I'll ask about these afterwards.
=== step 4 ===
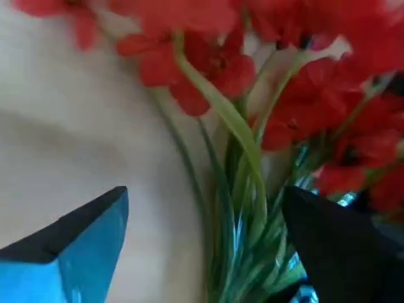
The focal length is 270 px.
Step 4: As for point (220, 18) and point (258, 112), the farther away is point (258, 112).
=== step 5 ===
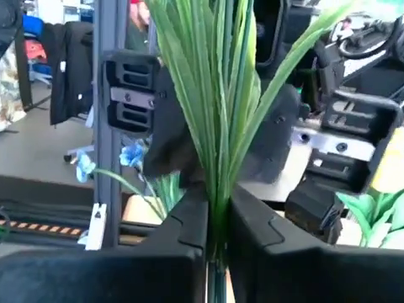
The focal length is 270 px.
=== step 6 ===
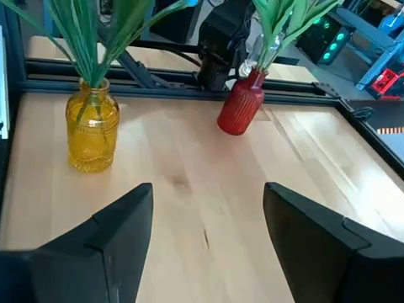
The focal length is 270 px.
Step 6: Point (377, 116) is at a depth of 281.7 cm.
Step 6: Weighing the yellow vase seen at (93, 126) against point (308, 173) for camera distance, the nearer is the yellow vase seen at (93, 126).
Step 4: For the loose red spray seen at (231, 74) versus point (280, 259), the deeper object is point (280, 259).
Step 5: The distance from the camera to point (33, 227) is 48.4 cm.
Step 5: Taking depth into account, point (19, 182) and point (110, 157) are 197.8 cm apart.
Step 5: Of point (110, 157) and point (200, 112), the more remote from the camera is point (110, 157).
